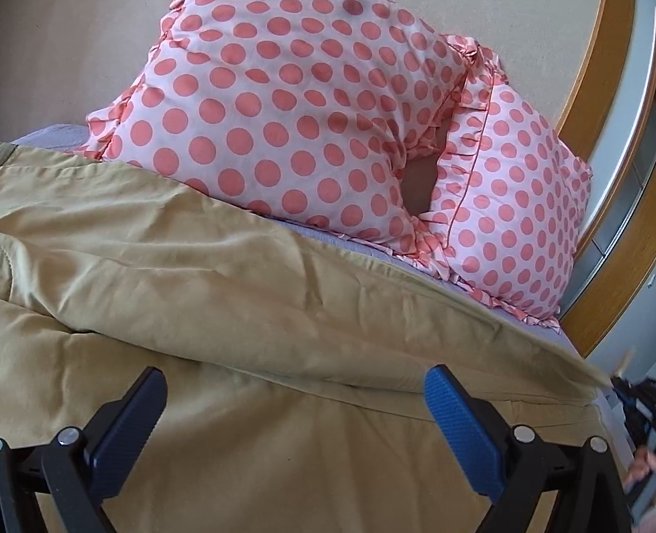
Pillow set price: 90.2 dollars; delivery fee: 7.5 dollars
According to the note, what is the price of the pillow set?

The pillow set costs 90.2 dollars.

Pick the nearer of the point at (92,391) and the point at (426,28).

The point at (92,391), by the look of it.

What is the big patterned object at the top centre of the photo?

It is a pillow with a ruffled edge.

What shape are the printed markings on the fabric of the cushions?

Round dots

Is the point at (181,449) or is the point at (219,380) the farther one from the camera?

The point at (219,380), I'd say.

Tell me the distance between the camera and the spot at (196,277). Give it in inches.

Roughly 6.9 inches from the viewpoint.

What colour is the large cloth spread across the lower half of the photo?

Tan or khaki

